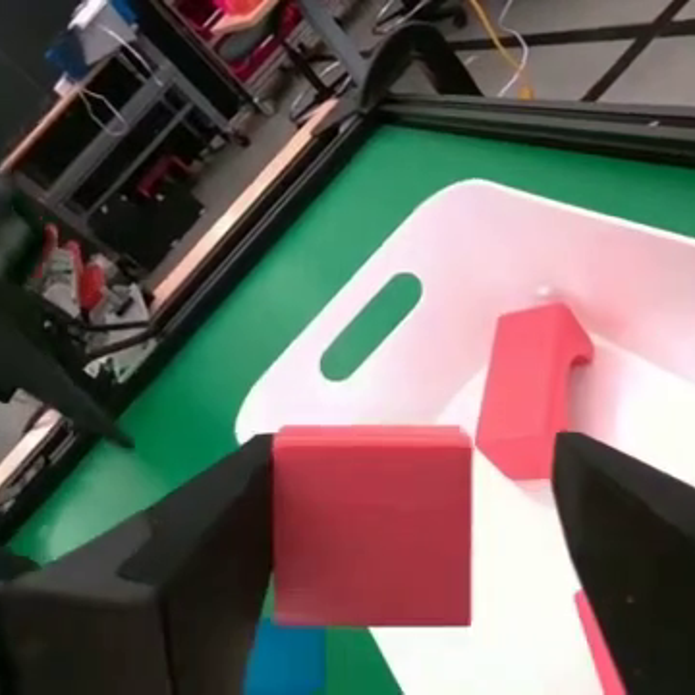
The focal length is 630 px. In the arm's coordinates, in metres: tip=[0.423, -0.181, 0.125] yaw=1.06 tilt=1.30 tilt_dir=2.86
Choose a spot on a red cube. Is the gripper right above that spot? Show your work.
Red cube: at (371, 526)
Spot straight below the gripper: (671, 674)
Gap right in the picture ≈ -0.003 m
Gap up in the picture ≈ -0.017 m, after correcting for the viewing angle (in raw pixels, the point is above the landing spot)
Picture right, in the arm's axes = (cos(yaw), sin(yaw)) = (cos(1.06), sin(1.06)) = (0.489, 0.872)
Picture up, in the arm's axes = (-sin(yaw), cos(yaw)) = (-0.872, 0.489)
Move = gap right × picture right + gap up × picture up = -0.003 × (0.489, 0.872) + (-0.017) × (-0.872, 0.489) = (0.013, -0.011) m
New position = tip + move = (0.423, -0.181) + (0.013, -0.011) = (0.436, -0.192) m
Length of the move = √(0.013² + (-0.011)²) = 0.017 m
Lined up (within 0.02 m)? 0.017 < 0.02, so yes
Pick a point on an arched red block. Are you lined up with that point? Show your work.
Arched red block: at (529, 392)
Spot straight below the gripper: (671, 674)
Gap right in the picture ≈ -0.004 m
Gap up in the picture ≈ 0.086 m
Picture right, in the arm's axes = (cos(yaw), sin(yaw)) = (cos(1.06), sin(1.06)) = (0.489, 0.872)
Picture up, in the arm's axes = (-sin(yaw), cos(yaw)) = (-0.872, 0.489)
Move = gap right × picture right + gap up × picture up = -0.004 × (0.489, 0.872) + 0.086 × (-0.872, 0.489) = (-0.077, 0.039) m
New position = tip + move = (0.423, -0.181) + (-0.077, 0.039) = (0.346, -0.142) m
Length of the move = √((-0.077)² + 0.039²) = 0.086 m
Lined up (within 0.02 m)? 0.086 ≥ 0.02, so no
